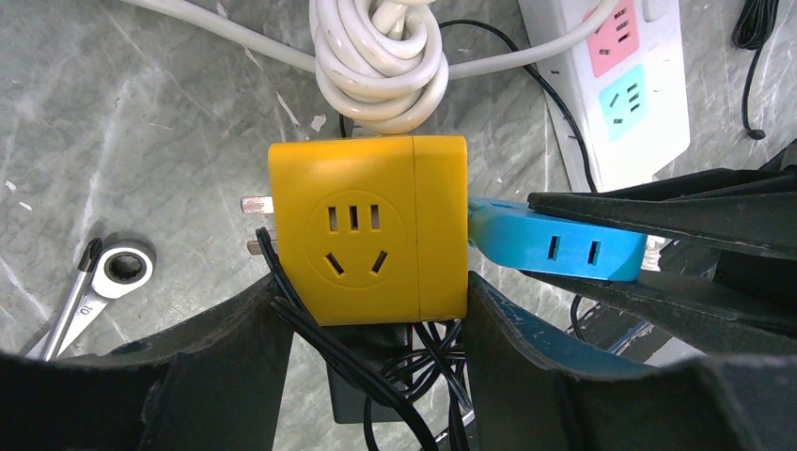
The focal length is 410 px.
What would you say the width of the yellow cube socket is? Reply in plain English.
2.2 in wide.
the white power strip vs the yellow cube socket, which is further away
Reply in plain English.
The more distant is the white power strip.
